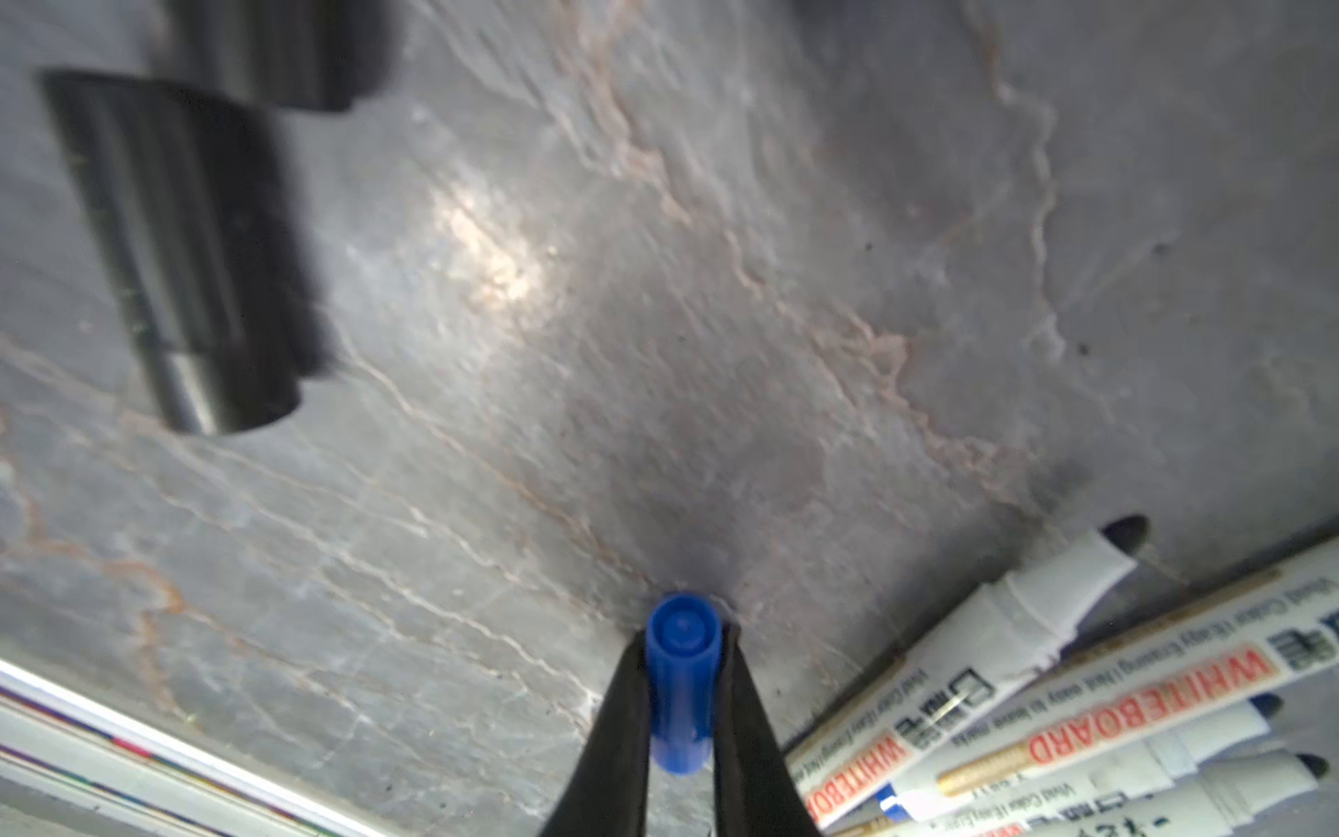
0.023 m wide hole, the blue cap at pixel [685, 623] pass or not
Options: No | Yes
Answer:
Yes
